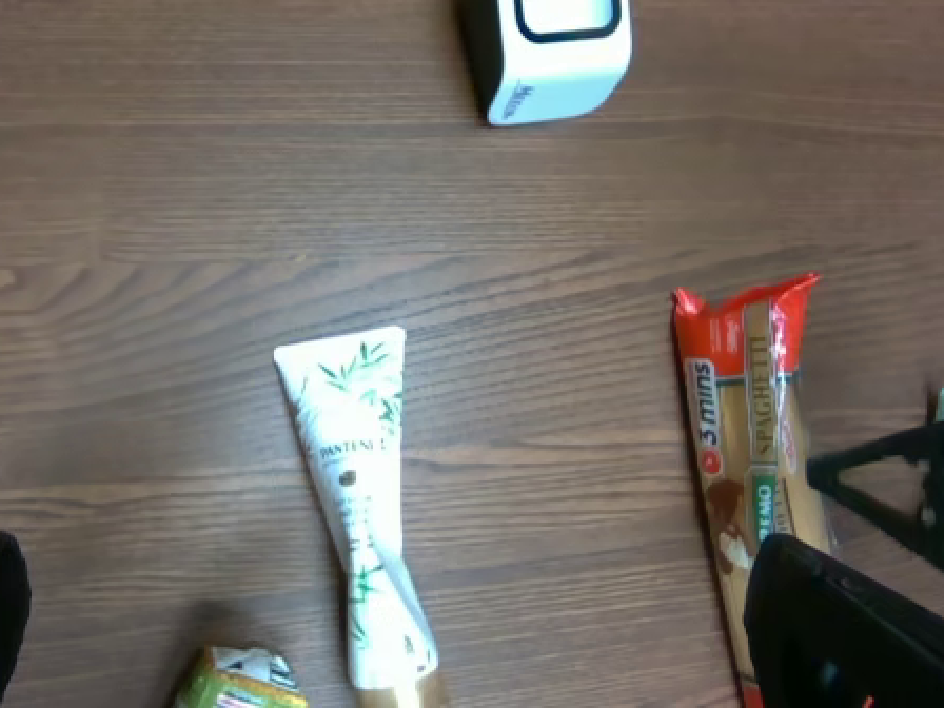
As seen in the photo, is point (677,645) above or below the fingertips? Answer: Point (677,645) appears below the fingertips in the photo.
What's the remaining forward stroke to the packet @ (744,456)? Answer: 26.9 centimeters ahead.
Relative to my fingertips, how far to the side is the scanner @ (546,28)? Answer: It's 10.4 centimeters right.
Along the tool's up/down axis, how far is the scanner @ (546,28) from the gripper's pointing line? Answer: A correction of 5.5 centimeters up.
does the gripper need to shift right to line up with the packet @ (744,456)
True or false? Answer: true
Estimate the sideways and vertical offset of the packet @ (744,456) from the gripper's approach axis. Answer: It's 22.5 centimeters right and 17.9 centimeters down.
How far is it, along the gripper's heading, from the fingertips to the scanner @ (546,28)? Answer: 38.2 centimeters.
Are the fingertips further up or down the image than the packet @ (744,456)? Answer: In the image, the fingertips appear further down.
